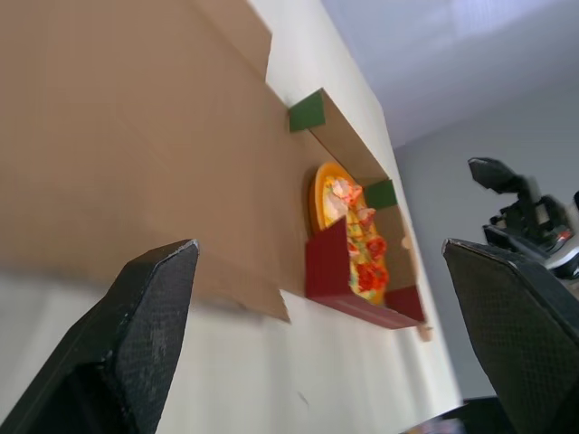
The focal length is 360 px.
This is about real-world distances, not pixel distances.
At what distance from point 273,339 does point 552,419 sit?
0.650 feet

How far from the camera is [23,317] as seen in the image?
0.406ft

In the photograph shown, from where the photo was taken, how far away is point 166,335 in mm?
76

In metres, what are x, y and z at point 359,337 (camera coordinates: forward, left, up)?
(0.382, -0.074, -0.130)

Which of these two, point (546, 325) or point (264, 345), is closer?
point (546, 325)

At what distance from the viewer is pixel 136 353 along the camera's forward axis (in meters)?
0.061

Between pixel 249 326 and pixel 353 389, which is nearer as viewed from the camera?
pixel 249 326

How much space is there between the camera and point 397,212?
1.653ft

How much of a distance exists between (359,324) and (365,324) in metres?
0.017

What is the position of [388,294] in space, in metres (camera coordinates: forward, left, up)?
(0.463, -0.127, -0.101)

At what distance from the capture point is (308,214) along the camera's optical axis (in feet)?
1.157

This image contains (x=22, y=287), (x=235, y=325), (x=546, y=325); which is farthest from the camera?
(x=235, y=325)

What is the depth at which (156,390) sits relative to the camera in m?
0.069

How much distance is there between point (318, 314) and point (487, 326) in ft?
0.798

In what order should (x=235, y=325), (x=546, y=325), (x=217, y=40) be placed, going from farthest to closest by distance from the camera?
1. (x=217, y=40)
2. (x=235, y=325)
3. (x=546, y=325)

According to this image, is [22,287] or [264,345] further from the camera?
[264,345]

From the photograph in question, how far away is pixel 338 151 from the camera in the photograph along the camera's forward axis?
1.489 ft

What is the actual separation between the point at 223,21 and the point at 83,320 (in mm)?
307

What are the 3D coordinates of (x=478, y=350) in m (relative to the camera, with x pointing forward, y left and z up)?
(0.085, -0.045, -0.032)

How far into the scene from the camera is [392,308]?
45.3 centimetres

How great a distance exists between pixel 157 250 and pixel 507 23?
1.032 metres

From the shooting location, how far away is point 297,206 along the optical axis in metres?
0.340
